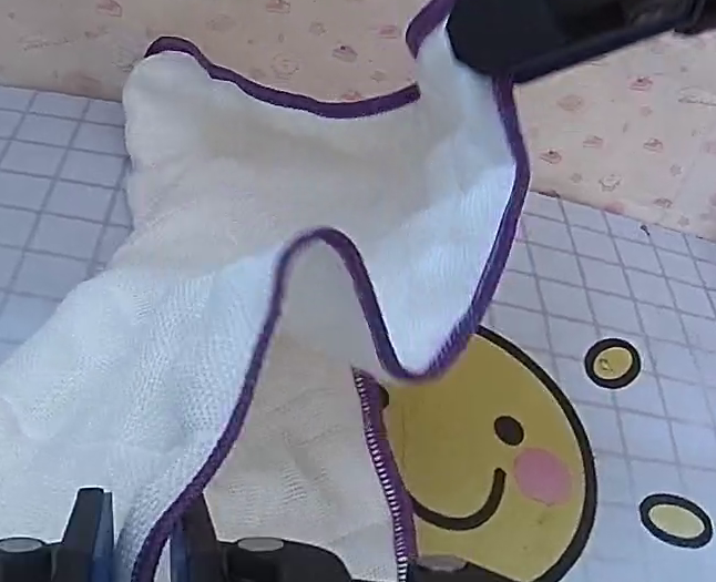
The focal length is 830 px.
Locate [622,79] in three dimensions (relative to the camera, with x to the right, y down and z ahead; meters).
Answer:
(0.120, -0.091, 0.344)

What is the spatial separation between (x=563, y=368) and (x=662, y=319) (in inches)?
2.78

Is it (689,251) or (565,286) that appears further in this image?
(689,251)

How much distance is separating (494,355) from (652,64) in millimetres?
151

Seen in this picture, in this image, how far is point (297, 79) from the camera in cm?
34.4

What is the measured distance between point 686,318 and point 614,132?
0.290ft

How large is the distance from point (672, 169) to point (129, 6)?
25.9 cm

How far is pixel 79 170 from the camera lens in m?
0.306

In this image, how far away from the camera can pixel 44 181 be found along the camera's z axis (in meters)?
0.297

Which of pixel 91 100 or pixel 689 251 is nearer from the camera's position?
pixel 91 100

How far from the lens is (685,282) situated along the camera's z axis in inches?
14.55

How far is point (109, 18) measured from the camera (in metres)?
0.318

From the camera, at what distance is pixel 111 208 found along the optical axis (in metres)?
0.296

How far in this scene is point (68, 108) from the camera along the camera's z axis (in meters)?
0.334

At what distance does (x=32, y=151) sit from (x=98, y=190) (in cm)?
3.5

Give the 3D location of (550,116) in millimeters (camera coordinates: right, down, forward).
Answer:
(89, -77, 359)

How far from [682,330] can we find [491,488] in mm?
140

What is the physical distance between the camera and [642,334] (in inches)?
13.06

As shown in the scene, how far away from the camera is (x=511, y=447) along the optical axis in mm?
269

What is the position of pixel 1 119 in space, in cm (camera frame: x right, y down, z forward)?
(-14.7, -7.4, 31.8)
